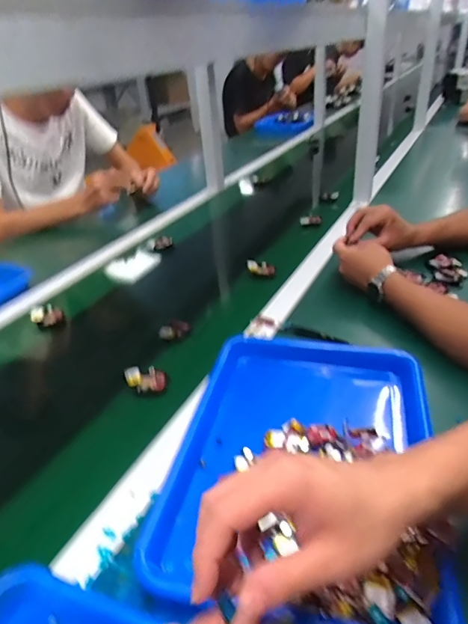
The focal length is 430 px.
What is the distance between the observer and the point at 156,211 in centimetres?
121.8

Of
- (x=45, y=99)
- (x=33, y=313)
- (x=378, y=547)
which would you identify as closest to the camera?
(x=378, y=547)

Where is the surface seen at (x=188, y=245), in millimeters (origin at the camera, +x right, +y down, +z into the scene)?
(-146, -213, 1382)

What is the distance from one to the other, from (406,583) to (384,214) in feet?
1.90

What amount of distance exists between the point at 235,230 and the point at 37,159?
58.7 cm

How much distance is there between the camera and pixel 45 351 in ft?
5.13

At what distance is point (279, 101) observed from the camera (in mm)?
2089

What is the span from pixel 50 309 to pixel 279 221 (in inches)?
28.76

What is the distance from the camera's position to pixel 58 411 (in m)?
1.65

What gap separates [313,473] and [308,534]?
1.24 inches

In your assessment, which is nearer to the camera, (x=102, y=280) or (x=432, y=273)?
(x=432, y=273)

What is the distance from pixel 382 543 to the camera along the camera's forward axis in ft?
0.78

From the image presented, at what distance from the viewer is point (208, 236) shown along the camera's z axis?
4.425 feet

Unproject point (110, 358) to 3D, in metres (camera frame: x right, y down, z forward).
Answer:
(-0.468, 0.174, 1.622)

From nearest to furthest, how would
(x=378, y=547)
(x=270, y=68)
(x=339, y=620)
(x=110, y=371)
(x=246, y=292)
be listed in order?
(x=378, y=547)
(x=339, y=620)
(x=246, y=292)
(x=110, y=371)
(x=270, y=68)

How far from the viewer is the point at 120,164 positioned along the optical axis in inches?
52.62

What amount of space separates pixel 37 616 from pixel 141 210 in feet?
3.33

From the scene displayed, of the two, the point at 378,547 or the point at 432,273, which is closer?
the point at 378,547

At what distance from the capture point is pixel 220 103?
88.29 inches

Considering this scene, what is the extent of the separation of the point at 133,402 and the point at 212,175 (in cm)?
85.4

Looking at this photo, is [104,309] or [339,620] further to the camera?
[104,309]

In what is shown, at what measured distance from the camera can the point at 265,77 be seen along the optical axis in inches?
91.15

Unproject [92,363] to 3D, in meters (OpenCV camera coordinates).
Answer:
(-0.537, 0.194, 1.624)
